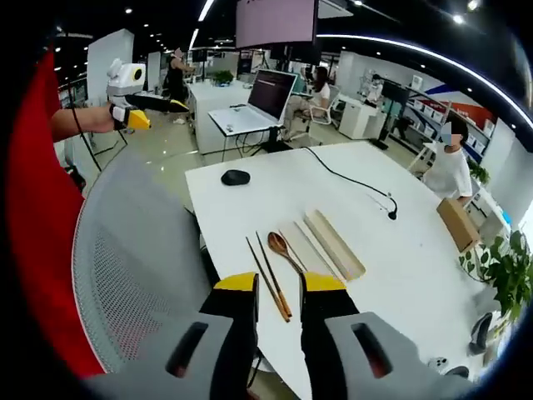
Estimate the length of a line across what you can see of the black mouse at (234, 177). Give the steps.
Actual size ≈ 9.8 cm
Endpoints: (221, 177), (250, 177)
Apparent size = 250 − 221 = 29 px
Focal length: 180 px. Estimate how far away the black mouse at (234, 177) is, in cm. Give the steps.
Distance = focal length × actual size / apparent size = 180 × 9.8 / 29 = 60.8 cm
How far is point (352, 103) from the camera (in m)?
3.158
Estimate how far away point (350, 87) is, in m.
4.862
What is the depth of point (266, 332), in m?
0.267
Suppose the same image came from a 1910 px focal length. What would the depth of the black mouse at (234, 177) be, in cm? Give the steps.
Distance = focal length × actual size / apparent size = 1910 × 9.8 / 29 = 645.4 cm
